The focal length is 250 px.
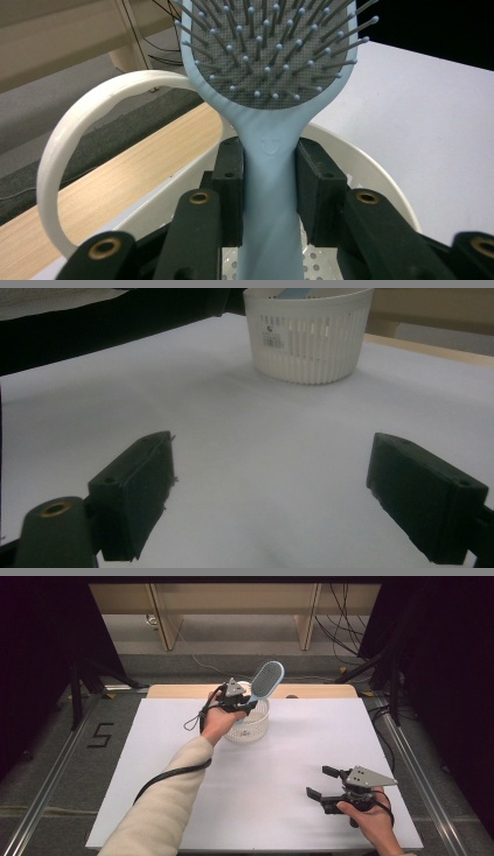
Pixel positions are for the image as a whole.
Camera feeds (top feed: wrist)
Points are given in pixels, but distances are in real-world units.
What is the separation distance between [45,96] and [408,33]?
208.0cm

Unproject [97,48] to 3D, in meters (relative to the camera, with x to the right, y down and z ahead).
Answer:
(-0.774, -0.475, 1.298)

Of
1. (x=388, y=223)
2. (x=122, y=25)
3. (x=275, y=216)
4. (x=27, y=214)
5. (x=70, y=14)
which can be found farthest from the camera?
(x=122, y=25)

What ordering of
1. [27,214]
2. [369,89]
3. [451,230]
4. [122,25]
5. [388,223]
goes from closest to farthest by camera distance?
1. [388,223]
2. [451,230]
3. [27,214]
4. [369,89]
5. [122,25]

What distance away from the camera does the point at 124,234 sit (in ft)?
0.20

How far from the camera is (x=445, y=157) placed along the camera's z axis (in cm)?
25.4

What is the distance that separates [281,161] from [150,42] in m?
2.30

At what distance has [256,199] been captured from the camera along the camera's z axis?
3.72 inches

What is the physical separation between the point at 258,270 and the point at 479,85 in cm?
40.6

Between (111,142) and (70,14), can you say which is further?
(111,142)

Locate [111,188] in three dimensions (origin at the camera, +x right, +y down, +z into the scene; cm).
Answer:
(-15.4, 5.4, 28.5)

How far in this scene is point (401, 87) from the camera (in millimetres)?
341

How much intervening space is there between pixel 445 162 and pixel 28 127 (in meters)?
1.92

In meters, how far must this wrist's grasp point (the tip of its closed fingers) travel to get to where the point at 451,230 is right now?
0.19

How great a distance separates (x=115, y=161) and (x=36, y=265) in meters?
0.13

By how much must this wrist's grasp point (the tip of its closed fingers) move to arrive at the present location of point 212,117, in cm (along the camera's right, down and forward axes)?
(-5.9, -4.1, 25.2)

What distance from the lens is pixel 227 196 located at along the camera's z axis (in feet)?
0.25

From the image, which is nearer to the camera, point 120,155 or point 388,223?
point 388,223

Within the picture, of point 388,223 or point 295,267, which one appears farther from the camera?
point 295,267

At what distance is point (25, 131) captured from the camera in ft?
4.76

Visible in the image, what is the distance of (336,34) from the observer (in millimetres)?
88

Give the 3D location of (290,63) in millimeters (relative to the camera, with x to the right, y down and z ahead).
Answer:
(15, -27, 89)

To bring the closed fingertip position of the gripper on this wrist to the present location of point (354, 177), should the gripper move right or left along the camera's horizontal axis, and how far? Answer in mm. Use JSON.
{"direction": "right", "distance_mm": 48}

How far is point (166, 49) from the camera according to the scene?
1992 mm

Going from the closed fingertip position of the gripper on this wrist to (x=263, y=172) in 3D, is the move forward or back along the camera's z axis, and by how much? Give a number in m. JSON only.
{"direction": "back", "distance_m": 0.019}

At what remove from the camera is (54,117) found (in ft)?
5.03

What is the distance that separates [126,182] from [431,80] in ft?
1.39
